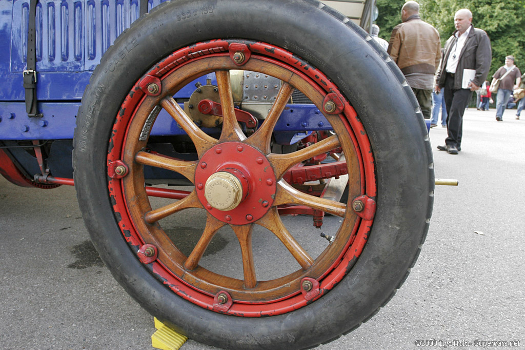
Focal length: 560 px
(1) Hey, how wide's the red wheel rim near (x=259, y=151) (cm)?
Solution: 74 cm.
(2) The red wheel rim near (x=259, y=151) is how far from the red wheel hub near (x=231, y=177) (cm)?
Solution: 11 cm.
(3) How long is the wooden spoke near (x=301, y=155) at its longest point (cm)?
Solution: 18 cm.
(4) How far do you reckon the wooden spoke near (x=301, y=155) is from the brass hub cap near (x=223, y=191) (cm)?
Solution: 22 cm.
(5) The red wheel hub near (x=231, y=177) less wide than 50 cm? Reply YES or NO.
Solution: YES.
